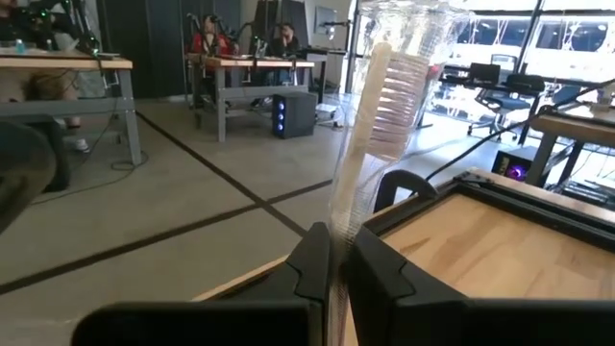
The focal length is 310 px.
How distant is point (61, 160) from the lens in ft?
7.415

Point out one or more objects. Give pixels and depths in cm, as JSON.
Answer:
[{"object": "toothbrush", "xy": [385, 106], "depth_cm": 8.2}]

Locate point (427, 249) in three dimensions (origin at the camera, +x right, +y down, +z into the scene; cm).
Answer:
(16.1, 10.0, 42.5)

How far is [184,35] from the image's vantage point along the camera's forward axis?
15.273 feet

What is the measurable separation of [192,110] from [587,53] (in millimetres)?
5019

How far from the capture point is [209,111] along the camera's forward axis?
159.30 inches

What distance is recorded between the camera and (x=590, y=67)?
343.2cm

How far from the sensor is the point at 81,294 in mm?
1399

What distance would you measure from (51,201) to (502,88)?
4.271 meters

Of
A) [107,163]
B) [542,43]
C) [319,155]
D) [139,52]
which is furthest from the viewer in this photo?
[139,52]

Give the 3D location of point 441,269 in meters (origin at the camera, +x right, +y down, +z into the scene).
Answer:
(0.165, 0.117, 0.386)

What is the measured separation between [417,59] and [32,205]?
271.1 cm

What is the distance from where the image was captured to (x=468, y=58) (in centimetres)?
434.3

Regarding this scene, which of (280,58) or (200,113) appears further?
(200,113)

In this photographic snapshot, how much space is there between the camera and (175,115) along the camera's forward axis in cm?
435.6

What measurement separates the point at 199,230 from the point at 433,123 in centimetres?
383.8

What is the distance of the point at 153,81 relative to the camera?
468.7cm

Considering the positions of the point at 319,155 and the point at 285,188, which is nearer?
the point at 285,188
